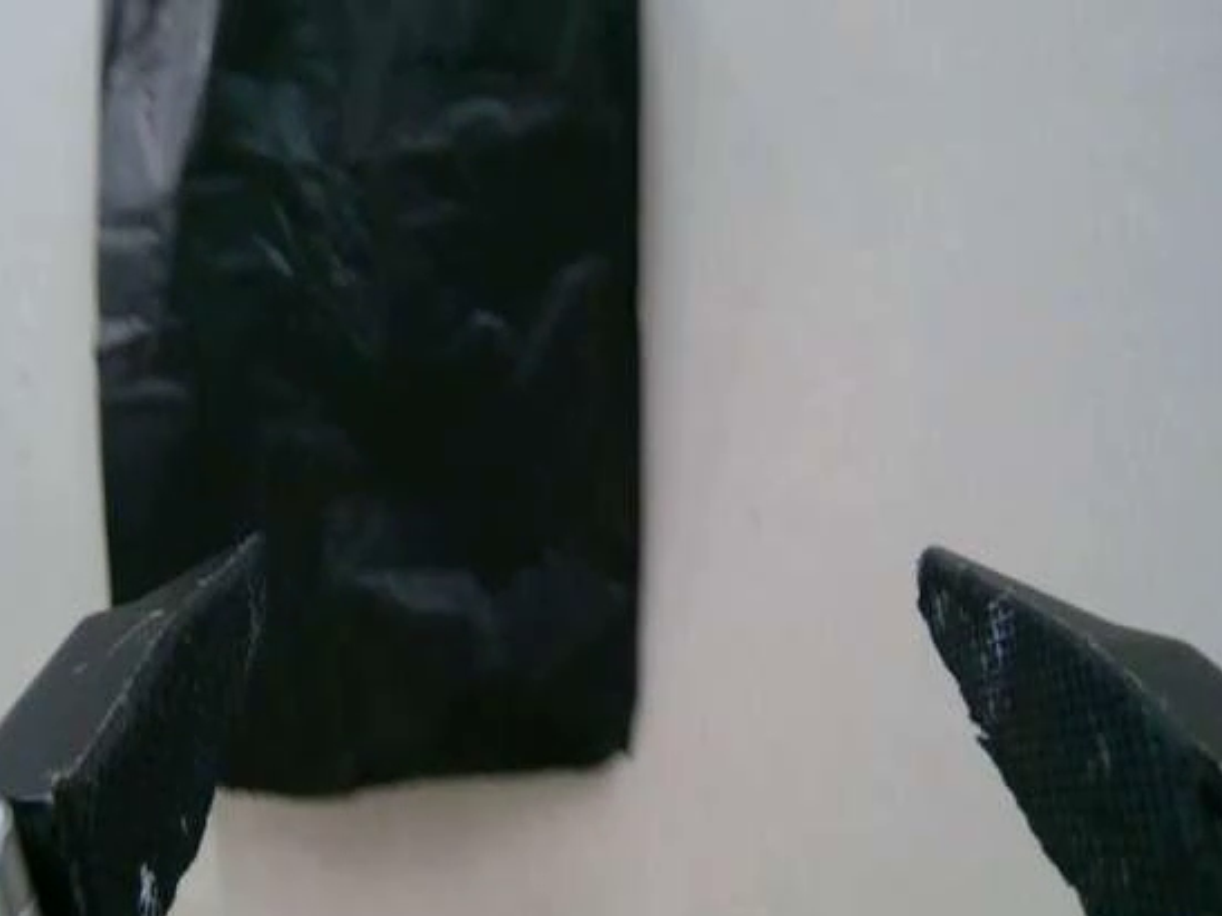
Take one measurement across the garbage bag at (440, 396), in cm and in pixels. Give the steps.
Real size: about 31.2 cm
Opposite edges: (103, 396), (637, 396)
Size in pixels = 637 - 103 = 534 px
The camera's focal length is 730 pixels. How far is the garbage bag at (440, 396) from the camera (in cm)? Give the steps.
Depth = focal length * real size / size in pixels = 730 * 31.2 / 534 = 42.7 cm
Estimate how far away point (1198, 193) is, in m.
0.34
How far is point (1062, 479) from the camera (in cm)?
37.0
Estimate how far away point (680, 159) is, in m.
0.39
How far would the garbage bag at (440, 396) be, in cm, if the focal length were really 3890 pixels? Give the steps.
Depth = focal length * real size / size in pixels = 3890 * 31.2 / 534 = 227.3 cm
